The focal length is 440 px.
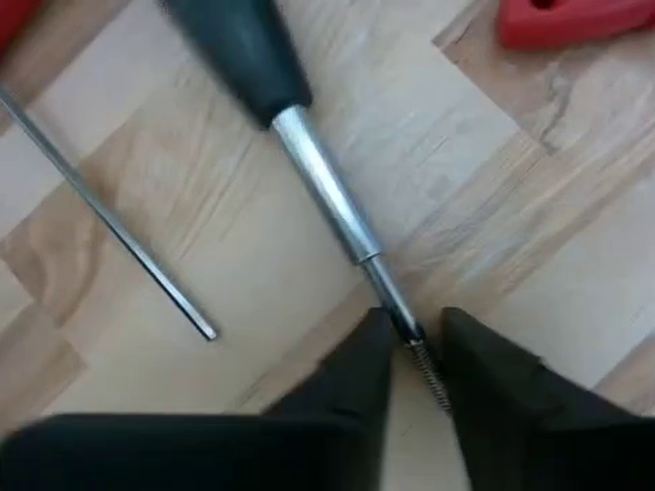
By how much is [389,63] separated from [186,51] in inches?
2.11

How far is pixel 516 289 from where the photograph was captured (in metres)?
0.095

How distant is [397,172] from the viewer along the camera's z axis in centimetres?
10.3

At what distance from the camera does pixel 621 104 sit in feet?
0.298

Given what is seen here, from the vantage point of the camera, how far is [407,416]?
0.100 m

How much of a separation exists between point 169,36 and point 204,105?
0.022 m

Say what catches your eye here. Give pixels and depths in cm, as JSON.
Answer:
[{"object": "wooden table", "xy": [573, 246], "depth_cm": 9.2}, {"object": "black-handled screwdriver", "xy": [244, 55], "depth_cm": 9.8}]

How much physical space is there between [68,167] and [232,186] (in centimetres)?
4.5

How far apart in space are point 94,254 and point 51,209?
1.8 centimetres

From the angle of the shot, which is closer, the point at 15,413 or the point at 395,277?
the point at 395,277

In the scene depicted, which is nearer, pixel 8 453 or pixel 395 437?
pixel 8 453

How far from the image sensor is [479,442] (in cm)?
7.0

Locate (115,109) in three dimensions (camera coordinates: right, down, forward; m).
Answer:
(-0.056, -0.036, 0.123)

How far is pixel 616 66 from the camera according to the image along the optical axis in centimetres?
9.1

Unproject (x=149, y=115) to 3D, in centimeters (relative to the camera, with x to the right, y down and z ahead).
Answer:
(-4.6, -3.4, 12.1)

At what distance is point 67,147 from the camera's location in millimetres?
127

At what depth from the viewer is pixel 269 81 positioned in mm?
98

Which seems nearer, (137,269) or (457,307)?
(457,307)
